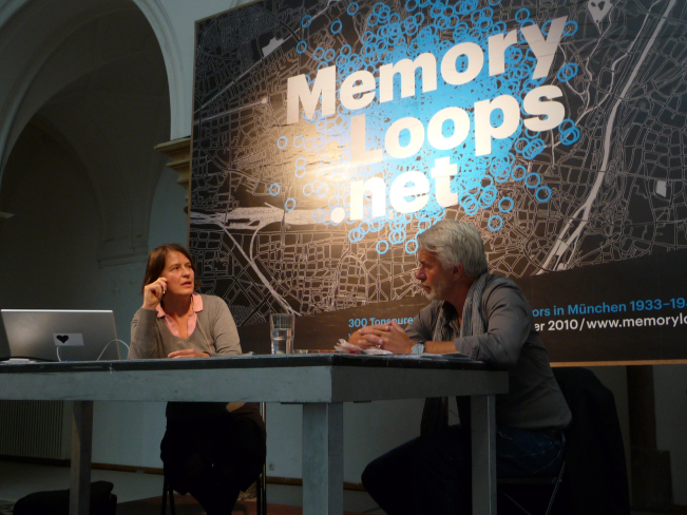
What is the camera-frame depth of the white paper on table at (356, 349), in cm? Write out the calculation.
Edges: (334, 347), (390, 351)
Real size across the view ≈ 14.6 cm
Apparent size = sqrt((390 - 334)^2 + (351 - 347)^2) = 56 px
Focal length ≈ 660 px
Distance from the camera = focal length * real size / apparent size = 660 * 14.6 / 56 = 172.1 cm
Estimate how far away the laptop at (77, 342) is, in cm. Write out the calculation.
Edges: (6, 335), (116, 335)
Real size across the view ≈ 32.3 cm
Apparent size = 116 - 6 = 110 px
Distance from the camera = focal length * real size / apparent size = 660 * 32.3 / 110 = 193.8 cm
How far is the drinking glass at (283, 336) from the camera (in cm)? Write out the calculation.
Edges: (282, 313), (282, 354)
Real size across the view ≈ 10.3 cm
Apparent size = 354 - 313 = 41 px
Distance from the camera = focal length * real size / apparent size = 660 * 10.3 / 41 = 165.8 cm
